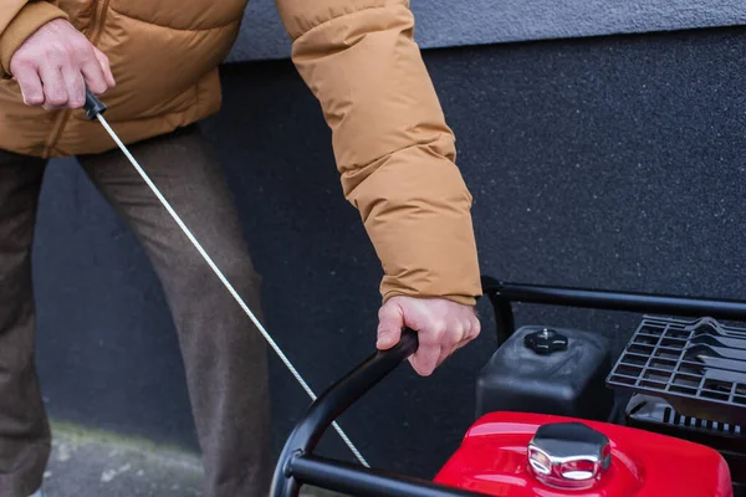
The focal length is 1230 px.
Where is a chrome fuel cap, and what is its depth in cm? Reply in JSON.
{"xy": [568, 455], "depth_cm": 96.9}
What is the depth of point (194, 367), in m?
1.45
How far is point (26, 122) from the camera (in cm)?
136.6
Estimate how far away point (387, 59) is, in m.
1.18
